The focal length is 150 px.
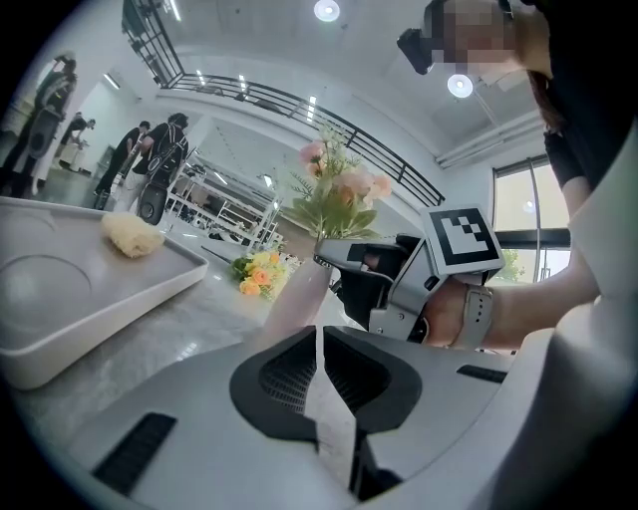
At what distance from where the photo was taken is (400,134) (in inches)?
107.22

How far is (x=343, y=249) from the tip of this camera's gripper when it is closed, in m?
0.071

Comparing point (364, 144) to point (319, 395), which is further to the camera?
point (364, 144)

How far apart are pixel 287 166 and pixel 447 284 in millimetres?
3688

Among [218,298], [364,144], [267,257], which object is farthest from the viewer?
[364,144]

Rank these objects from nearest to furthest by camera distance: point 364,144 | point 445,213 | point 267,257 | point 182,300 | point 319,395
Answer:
point 445,213 → point 319,395 → point 182,300 → point 267,257 → point 364,144

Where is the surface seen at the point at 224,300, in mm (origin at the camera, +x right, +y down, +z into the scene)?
(-160, 74, 223)

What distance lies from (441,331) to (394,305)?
52 millimetres

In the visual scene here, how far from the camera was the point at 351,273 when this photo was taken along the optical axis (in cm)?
14.4

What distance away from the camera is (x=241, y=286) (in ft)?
0.894

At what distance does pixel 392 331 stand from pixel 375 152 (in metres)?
3.404

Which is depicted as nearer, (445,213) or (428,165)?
(445,213)

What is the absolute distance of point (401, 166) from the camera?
2672 millimetres

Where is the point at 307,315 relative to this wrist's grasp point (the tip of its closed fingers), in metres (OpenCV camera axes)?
(-0.023, 0.013, 0.051)

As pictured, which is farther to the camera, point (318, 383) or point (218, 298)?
point (218, 298)

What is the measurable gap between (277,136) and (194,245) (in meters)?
2.501

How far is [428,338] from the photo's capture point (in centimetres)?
10.5

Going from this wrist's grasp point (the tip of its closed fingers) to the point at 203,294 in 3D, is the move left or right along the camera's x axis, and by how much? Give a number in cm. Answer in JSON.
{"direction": "left", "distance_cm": 19.4}

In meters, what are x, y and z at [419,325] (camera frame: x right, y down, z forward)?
(0.083, 0.059, 0.108)

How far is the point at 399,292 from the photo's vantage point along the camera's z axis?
10.5 cm

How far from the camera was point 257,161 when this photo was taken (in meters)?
3.252

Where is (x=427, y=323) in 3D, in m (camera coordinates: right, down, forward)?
(0.089, 0.057, 0.105)

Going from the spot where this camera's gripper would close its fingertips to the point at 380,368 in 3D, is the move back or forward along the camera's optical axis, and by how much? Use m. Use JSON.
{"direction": "back", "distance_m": 0.055}

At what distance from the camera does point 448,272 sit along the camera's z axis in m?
0.084

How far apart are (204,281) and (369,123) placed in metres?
3.990

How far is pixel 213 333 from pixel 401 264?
21.4 cm

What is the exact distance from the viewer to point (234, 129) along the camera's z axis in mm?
2040
